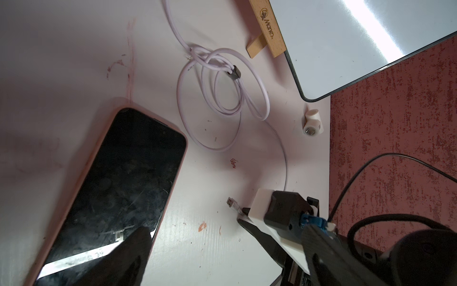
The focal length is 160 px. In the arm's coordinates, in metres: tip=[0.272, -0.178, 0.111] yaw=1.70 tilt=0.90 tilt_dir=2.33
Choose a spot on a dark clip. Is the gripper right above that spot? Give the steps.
Dark clip: at (234, 72)
Going straight down, the gripper lands at: (160, 197)
Offset right in the picture: about 0.099 m
Offset up in the picture: about 0.142 m
Picture right, in the arm's axes = (cos(yaw), sin(yaw)) = (cos(1.70), sin(1.70)) = (-0.129, 0.992)
Picture up, in the arm's axes = (-sin(yaw), cos(yaw)) = (-0.992, -0.129)
Move = offset right * picture right + offset up * picture up = 0.099 * (-0.129, 0.992) + 0.142 * (-0.992, -0.129) = (-0.154, 0.080) m
Target = tip + move = (0.272, -0.178) + (-0.154, 0.080) = (0.118, -0.098) m
Length of the move = sqrt((-0.154)^2 + 0.080^2) = 0.174 m
Lined up (within 0.02 m)? 0.174 >= 0.02, so no
